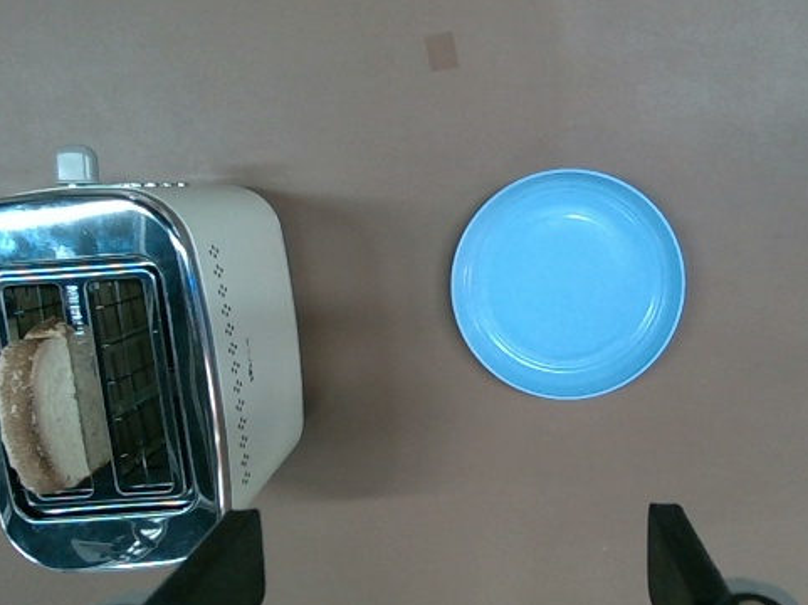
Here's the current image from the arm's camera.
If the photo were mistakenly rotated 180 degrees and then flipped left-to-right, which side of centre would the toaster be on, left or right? left
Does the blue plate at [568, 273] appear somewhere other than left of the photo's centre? yes
